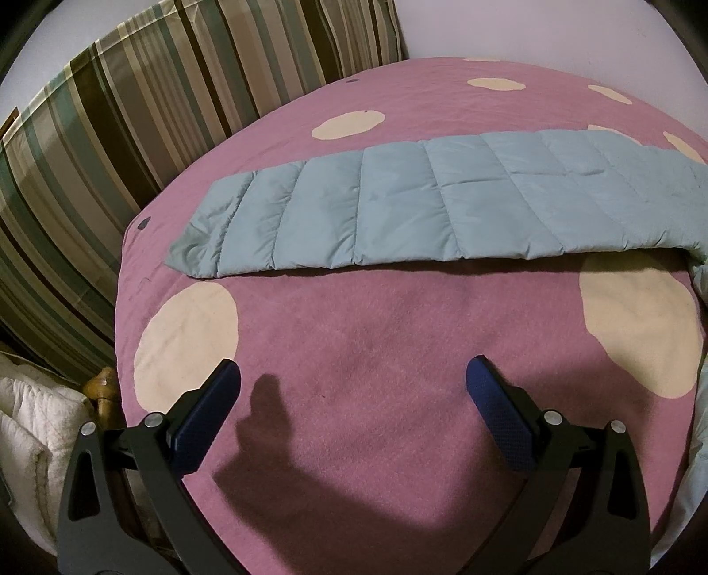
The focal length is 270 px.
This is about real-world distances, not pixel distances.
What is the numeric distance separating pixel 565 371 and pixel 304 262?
140 mm

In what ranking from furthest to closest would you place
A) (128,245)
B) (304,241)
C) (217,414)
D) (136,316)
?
(128,245)
(136,316)
(304,241)
(217,414)

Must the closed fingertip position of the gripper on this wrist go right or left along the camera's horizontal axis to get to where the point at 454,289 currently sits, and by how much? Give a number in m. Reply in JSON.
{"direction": "right", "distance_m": 0.047}

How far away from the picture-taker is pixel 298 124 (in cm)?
38.2

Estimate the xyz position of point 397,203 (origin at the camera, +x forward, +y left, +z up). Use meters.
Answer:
(0.157, -0.025, 0.050)

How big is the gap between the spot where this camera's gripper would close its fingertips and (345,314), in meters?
0.02

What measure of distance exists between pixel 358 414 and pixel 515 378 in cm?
6.5

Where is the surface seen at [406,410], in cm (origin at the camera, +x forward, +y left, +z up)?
(9.7, -2.0, -4.7)

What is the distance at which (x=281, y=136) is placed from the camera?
1.189 feet

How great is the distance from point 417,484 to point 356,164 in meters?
0.21

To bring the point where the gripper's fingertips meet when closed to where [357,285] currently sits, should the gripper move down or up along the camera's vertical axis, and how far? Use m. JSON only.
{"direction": "up", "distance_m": 0.036}

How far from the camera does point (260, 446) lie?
0.10 metres

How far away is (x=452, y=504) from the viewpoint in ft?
0.23

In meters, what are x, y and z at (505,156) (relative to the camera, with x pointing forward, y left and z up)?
(0.164, -0.112, 0.098)

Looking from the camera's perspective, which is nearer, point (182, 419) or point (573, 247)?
point (182, 419)

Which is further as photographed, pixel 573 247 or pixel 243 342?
pixel 243 342

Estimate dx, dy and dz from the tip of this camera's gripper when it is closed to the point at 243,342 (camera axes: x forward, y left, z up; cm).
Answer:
(0.5, 6.0, 0.6)

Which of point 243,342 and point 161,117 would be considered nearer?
point 243,342

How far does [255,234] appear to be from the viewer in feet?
0.58

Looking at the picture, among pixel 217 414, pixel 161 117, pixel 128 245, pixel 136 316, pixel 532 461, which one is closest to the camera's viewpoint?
pixel 532 461

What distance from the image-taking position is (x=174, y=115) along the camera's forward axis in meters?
0.40

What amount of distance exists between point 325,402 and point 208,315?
0.10 meters

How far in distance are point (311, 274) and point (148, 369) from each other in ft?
0.43

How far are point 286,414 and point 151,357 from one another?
11.9cm

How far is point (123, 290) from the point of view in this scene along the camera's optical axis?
22.5 cm

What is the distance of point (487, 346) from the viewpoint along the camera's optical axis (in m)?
0.10

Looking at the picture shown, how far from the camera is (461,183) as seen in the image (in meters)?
0.15
